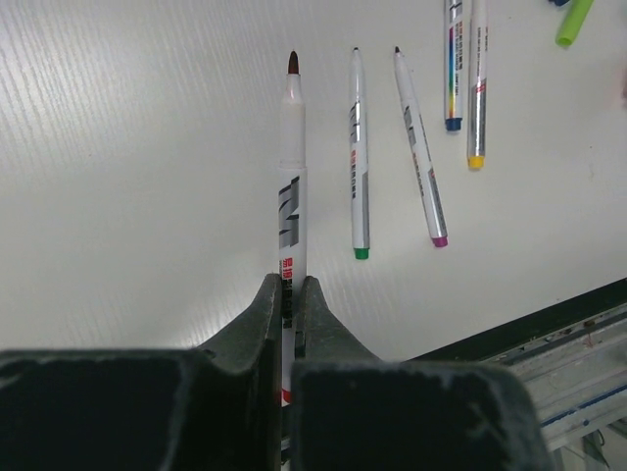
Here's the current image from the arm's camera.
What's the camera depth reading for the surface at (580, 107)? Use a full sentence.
The camera is separated from the surface at (580, 107) by 28.4 cm.
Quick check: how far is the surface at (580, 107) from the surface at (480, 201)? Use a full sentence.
The vector from the surface at (580, 107) to the surface at (480, 201) has a length of 10.9 cm.
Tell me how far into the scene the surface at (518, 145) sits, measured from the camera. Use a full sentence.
In camera coordinates, the surface at (518, 145) has a depth of 27.5 cm.
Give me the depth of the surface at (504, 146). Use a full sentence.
From the viewpoint of this photo, the surface at (504, 146) is 27.1 cm away.
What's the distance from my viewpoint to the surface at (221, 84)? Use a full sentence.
The camera sees the surface at (221, 84) at a depth of 21.8 cm.
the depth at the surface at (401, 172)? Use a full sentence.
Along the camera's viewing axis, the surface at (401, 172) is 25.3 cm out.
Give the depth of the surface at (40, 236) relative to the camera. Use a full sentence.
The surface at (40, 236) appears at a camera distance of 20.5 cm.
